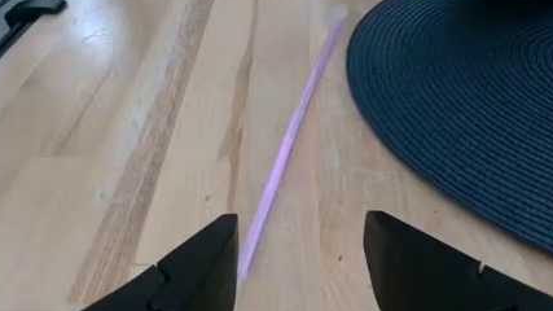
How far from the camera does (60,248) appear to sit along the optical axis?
216 millimetres

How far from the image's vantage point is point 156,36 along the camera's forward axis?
378mm

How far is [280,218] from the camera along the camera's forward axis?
0.23 m

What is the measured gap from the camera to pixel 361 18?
0.37 m

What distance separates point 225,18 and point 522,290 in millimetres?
373

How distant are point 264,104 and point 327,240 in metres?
0.12

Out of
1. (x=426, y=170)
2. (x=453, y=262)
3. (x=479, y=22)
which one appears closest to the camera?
(x=453, y=262)

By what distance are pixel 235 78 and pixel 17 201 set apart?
6.72 inches

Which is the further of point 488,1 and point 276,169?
point 488,1

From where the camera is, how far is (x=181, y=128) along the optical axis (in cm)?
28.2

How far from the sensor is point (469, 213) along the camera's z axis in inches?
8.76

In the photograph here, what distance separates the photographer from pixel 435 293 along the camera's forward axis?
0.07 m

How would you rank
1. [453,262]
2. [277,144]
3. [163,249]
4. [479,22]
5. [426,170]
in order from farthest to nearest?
[479,22]
[277,144]
[426,170]
[163,249]
[453,262]

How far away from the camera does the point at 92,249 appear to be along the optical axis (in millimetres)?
215

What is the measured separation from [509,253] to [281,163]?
0.13m

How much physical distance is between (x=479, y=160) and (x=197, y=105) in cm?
18.7

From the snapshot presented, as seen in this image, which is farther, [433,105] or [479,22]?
[479,22]

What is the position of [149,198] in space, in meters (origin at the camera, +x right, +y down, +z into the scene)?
(-0.073, 0.025, 0.238)

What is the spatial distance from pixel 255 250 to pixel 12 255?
0.13 metres

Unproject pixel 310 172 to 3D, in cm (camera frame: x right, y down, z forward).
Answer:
(2.0, 1.0, 24.8)

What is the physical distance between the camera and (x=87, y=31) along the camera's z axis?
1.294ft

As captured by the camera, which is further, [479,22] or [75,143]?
[479,22]

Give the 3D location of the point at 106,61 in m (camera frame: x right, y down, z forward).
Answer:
(-0.146, -0.081, 0.353)
